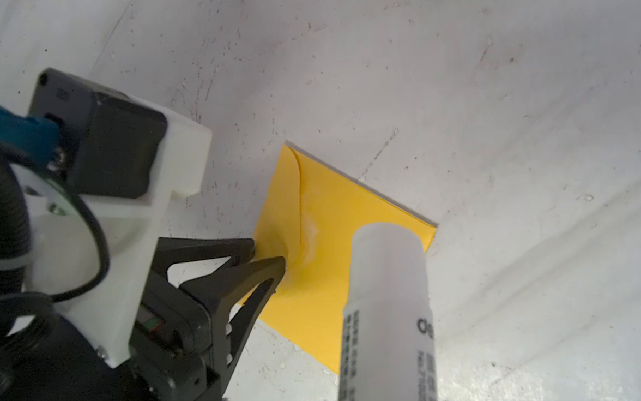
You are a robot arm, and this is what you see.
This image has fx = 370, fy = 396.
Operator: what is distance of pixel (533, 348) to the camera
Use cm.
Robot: 18.0cm.
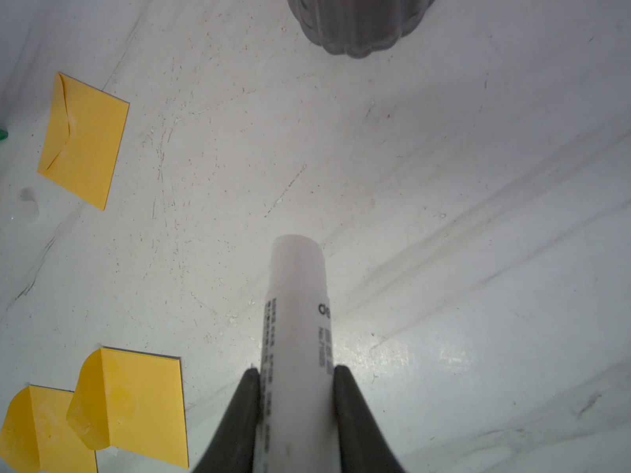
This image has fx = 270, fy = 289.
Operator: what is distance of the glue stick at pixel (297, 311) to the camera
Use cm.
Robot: 9.1cm.
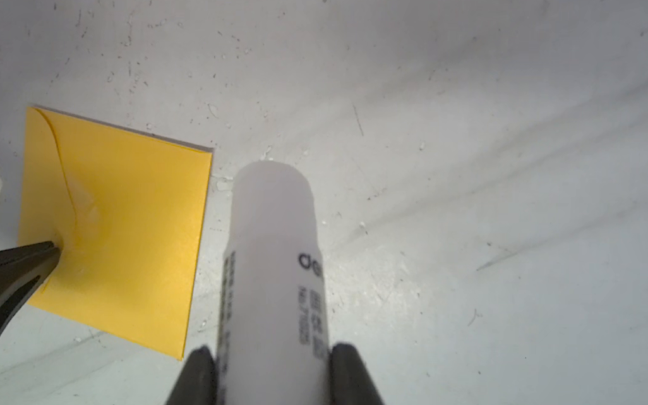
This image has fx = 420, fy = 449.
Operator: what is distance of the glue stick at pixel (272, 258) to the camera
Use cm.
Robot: 9.6cm.
